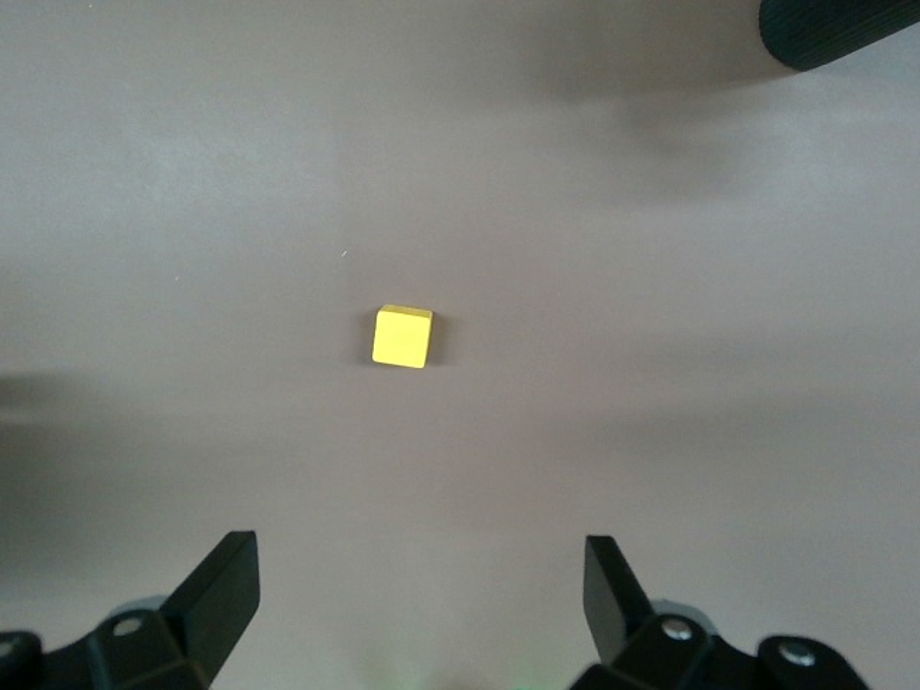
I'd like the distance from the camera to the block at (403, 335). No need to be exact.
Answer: Around 0.53 metres.
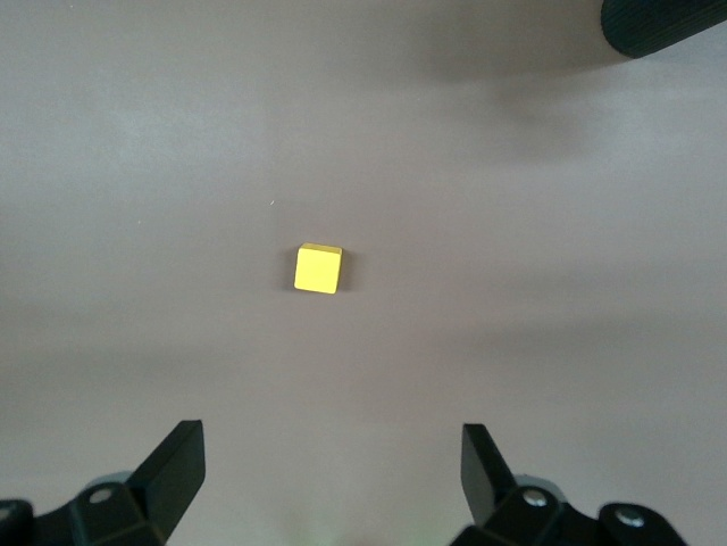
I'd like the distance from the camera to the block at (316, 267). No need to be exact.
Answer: Around 0.52 metres.
